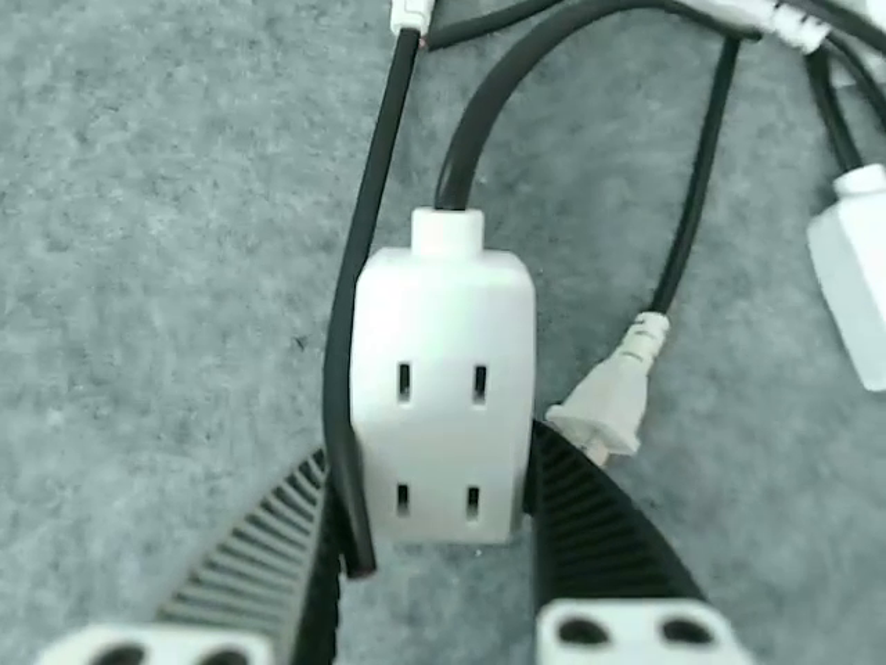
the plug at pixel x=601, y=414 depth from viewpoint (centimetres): 15
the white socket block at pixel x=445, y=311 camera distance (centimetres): 10
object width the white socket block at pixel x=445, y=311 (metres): 0.03
